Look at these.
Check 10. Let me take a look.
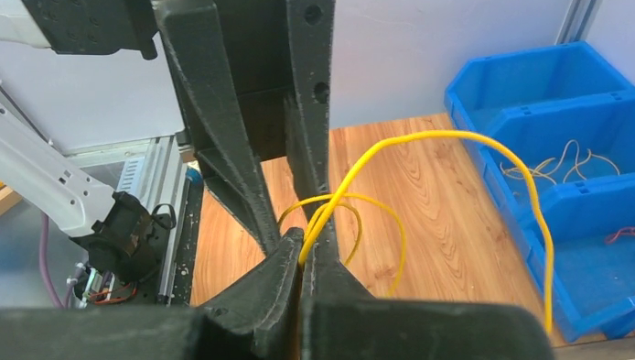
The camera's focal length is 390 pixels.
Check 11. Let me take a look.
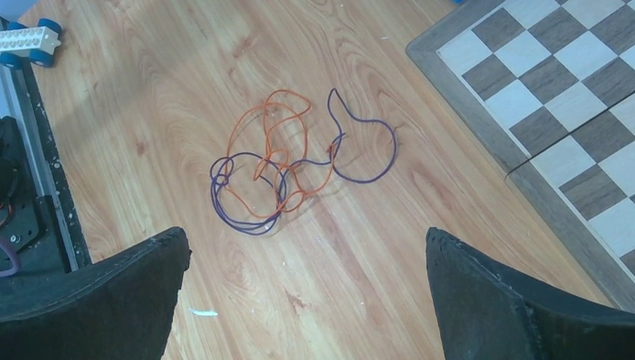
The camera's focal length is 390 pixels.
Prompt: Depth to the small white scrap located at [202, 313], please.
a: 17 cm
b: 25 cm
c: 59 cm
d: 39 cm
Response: d

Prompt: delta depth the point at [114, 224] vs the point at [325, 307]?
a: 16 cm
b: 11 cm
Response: b

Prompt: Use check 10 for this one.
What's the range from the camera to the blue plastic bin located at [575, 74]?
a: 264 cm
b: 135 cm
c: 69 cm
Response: c

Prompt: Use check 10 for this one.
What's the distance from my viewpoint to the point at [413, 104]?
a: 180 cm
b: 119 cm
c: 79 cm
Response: c

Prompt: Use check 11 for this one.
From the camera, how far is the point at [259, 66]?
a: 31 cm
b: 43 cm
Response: b

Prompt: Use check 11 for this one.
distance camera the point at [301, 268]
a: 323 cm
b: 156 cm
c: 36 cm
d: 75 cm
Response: c

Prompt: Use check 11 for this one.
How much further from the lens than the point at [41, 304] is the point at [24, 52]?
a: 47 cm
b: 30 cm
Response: a

